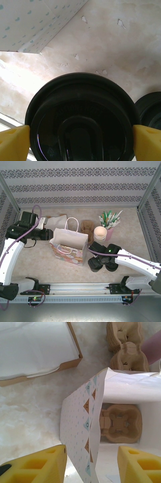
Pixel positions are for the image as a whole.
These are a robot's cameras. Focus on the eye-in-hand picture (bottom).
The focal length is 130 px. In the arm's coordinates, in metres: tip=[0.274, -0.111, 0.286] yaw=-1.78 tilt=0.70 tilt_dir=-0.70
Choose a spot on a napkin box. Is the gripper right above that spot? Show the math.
Napkin box: pixel (30, 349)
Going straight down, the gripper lands at: (53, 430)
Offset right in the image ≈ -0.069 m
Offset up in the image ≈ 0.189 m
Image right, in the arm's axes = (cos(yaw), sin(yaw)) = (cos(-1.78), sin(-1.78)) = (-0.208, -0.978)
Image up, in the arm's axes = (-sin(yaw), cos(yaw)) = (0.978, -0.208)
Move = offset right × image right + offset up × image up = -0.069 × (-0.208, -0.978) + 0.189 × (0.978, -0.208) = (0.199, 0.028) m
New position = tip + move = (0.274, -0.111) + (0.199, 0.028) = (0.473, -0.083) m
Length of the move = √(0.199² + 0.028²) = 0.201 m
Lined up (within 0.02 m)? 0.201 ≥ 0.02, so no
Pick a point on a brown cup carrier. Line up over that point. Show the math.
Brown cup carrier: pixel (120, 424)
Going straight down, the gripper lands at: (53, 430)
Offset right in the image ≈ 0.187 m
Offset up in the image ≈ 0.017 m
Image right, in the arm's axes = (cos(yaw), sin(yaw)) = (cos(-1.78), sin(-1.78)) = (-0.208, -0.978)
Image up, in the arm's axes = (-sin(yaw), cos(yaw)) = (0.978, -0.208)
Move = offset right × image right + offset up × image up = 0.187 × (-0.208, -0.978) + 0.017 × (0.978, -0.208) = (-0.022, -0.186) m
New position = tip + move = (0.274, -0.111) + (-0.022, -0.186) = (0.252, -0.297) m
Length of the move = √((-0.022)² + (-0.186)²) = 0.187 m
Lined up already (within 0.02 m)? 0.187 ≥ 0.02, so no
